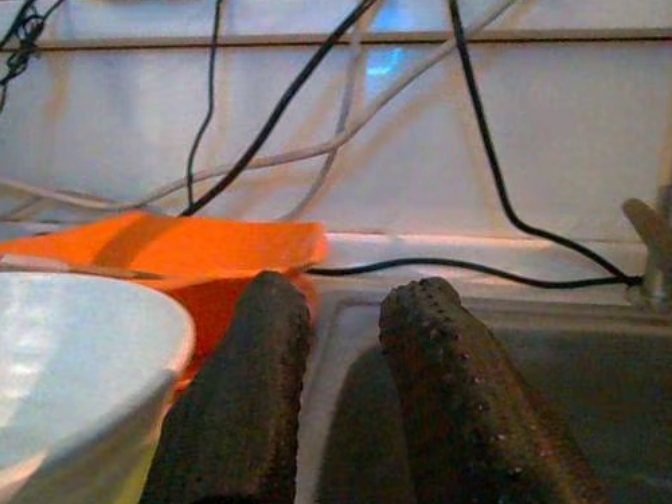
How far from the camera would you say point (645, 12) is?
401 mm

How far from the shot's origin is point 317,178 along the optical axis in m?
0.46

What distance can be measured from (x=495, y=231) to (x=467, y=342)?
1.339 ft

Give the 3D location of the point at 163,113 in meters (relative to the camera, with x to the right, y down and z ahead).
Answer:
(-0.153, -0.123, 0.473)

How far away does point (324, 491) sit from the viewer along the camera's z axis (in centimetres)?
22.6

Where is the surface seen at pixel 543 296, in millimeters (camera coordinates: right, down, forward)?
(167, 36, 443)

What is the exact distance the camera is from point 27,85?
0.49 meters

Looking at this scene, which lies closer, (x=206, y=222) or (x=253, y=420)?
(x=253, y=420)

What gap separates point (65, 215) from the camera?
0.50 m

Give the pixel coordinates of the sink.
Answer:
(661, 437)

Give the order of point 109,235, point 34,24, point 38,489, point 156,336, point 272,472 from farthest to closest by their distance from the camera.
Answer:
point 34,24, point 109,235, point 156,336, point 38,489, point 272,472

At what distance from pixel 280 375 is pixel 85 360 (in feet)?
0.41

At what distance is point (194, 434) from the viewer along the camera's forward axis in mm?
63

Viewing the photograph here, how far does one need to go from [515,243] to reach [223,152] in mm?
260

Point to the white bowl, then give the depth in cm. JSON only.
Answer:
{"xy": [8, 385], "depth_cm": 17.2}

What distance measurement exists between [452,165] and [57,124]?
36.1cm

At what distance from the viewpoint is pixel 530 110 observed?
44.1 cm

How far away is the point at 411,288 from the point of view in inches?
4.02
